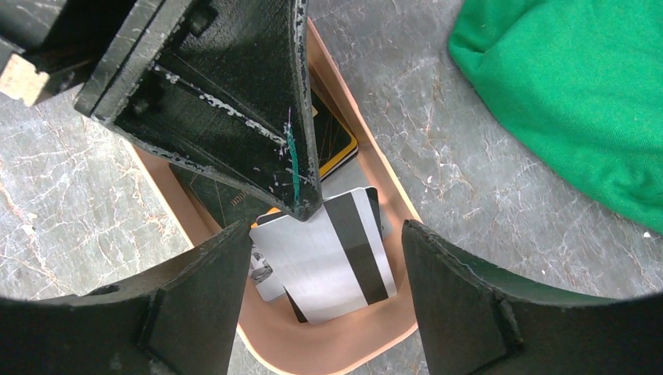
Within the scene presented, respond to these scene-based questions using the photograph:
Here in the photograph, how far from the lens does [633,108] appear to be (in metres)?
0.169

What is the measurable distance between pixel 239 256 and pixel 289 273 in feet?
0.139

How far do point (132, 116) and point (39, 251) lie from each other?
0.151 m

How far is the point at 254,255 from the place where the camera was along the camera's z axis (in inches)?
7.46

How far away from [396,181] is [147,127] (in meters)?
0.104

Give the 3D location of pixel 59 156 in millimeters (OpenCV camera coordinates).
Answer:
(-154, -18, 190)

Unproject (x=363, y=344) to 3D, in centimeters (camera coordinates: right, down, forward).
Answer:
(1.6, 7.4, 16.0)

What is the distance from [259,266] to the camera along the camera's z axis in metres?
0.190

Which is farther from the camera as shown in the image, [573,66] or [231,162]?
[573,66]

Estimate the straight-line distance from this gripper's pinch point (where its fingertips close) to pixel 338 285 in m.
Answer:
0.040

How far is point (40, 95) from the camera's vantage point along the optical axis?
0.070 metres

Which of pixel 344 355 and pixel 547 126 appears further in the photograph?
pixel 547 126

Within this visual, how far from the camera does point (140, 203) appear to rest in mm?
194

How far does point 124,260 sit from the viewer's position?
0.635ft

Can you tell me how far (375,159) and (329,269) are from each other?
0.193 ft

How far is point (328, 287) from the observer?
0.172 m

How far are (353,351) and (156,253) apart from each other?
123mm

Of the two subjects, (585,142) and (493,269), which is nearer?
(493,269)

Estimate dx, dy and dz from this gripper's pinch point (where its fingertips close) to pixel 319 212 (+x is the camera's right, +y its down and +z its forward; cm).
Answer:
(-0.3, -0.6, 0.3)

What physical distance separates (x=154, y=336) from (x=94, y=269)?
0.163m

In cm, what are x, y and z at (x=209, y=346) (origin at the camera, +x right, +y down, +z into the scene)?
(-3.4, 4.5, 9.6)

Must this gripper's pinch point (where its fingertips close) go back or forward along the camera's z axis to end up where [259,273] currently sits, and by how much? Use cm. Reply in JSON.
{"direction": "forward", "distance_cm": 4.1}

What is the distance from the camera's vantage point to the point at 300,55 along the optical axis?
3.87 inches

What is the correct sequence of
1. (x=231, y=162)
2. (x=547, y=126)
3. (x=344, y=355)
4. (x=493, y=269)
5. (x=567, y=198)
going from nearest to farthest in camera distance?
(x=493, y=269) → (x=231, y=162) → (x=344, y=355) → (x=547, y=126) → (x=567, y=198)

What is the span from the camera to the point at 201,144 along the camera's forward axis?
0.114 metres

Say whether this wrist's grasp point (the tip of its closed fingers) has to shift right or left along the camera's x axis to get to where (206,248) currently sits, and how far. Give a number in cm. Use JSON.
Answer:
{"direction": "left", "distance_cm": 3.8}

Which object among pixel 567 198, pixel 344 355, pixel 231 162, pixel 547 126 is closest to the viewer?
pixel 231 162
